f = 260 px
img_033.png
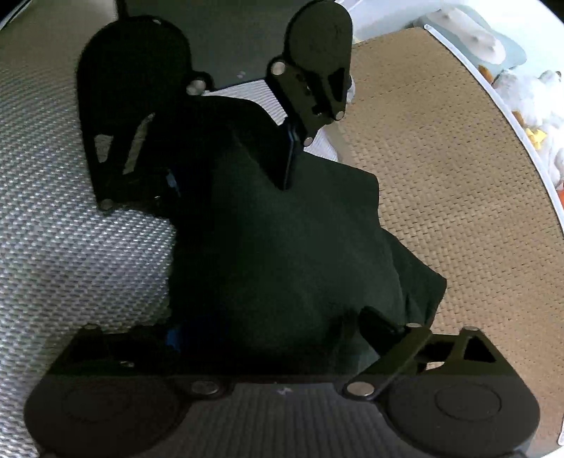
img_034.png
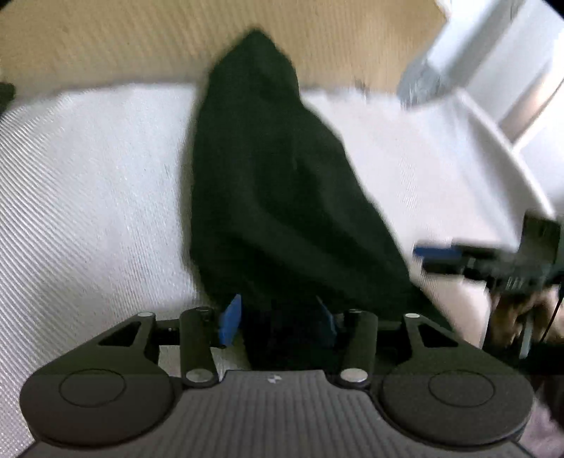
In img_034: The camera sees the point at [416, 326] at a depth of 82 millimeters.
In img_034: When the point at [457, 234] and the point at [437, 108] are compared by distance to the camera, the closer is the point at [457, 234].
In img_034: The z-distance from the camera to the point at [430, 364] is 57 millimeters.
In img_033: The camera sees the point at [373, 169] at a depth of 489 millimeters.
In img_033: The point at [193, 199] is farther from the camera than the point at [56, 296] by 50 millimeters.
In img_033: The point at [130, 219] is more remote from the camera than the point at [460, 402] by 64 millimeters.
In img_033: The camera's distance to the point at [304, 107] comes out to 117 millimeters.
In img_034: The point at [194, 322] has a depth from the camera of 93 millimeters.
